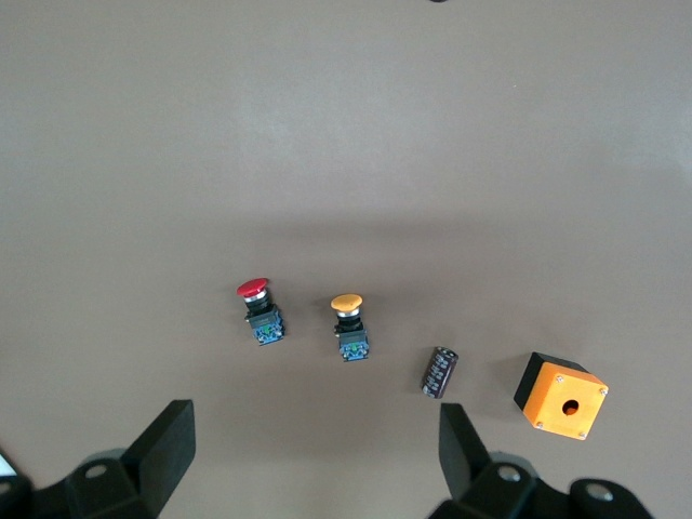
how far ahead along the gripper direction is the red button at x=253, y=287 That'd be 0.348 metres.
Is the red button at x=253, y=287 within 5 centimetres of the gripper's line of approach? Nope
